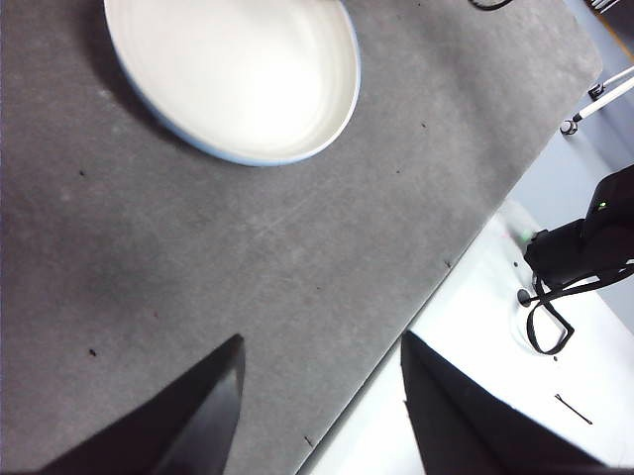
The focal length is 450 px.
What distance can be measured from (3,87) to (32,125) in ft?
0.106

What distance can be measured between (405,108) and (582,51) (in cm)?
47.4

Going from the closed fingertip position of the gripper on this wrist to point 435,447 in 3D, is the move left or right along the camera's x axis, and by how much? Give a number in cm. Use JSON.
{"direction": "right", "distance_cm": 2.2}

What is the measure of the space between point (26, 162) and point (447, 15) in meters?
0.531

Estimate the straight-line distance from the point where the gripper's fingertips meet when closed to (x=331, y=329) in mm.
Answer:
246

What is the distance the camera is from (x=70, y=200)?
11.81 inches

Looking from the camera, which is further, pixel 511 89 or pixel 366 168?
pixel 511 89

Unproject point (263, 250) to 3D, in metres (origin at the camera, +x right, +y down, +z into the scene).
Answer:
(-0.049, 0.010, 0.358)

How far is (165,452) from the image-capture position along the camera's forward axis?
74mm

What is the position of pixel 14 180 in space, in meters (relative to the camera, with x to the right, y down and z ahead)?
(-0.197, -0.037, 0.287)

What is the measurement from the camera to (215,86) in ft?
1.247

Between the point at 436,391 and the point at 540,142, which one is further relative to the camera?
the point at 540,142

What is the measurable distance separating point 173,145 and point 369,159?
0.189 m

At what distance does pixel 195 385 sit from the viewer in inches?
3.62

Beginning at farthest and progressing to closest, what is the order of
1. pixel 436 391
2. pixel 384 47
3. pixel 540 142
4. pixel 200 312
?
1. pixel 540 142
2. pixel 384 47
3. pixel 200 312
4. pixel 436 391

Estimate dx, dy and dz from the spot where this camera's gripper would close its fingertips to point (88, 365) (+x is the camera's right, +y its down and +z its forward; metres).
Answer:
(-0.144, 0.048, 0.152)

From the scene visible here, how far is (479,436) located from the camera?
0.241ft

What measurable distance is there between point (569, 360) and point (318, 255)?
31.6cm

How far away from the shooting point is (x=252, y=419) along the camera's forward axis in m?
0.312

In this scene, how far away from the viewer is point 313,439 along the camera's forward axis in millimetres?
328

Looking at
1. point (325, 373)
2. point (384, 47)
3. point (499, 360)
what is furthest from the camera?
point (384, 47)

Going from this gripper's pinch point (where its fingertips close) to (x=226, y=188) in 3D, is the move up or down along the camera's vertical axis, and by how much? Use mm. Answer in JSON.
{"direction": "up", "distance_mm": 69}

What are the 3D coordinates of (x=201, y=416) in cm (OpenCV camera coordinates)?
(-2.4, 3.5, 8.8)

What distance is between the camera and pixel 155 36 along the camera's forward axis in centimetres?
36.4

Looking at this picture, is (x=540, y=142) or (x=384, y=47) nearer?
(x=384, y=47)

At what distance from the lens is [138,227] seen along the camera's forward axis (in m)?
0.316

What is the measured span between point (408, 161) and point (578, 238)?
0.188 meters
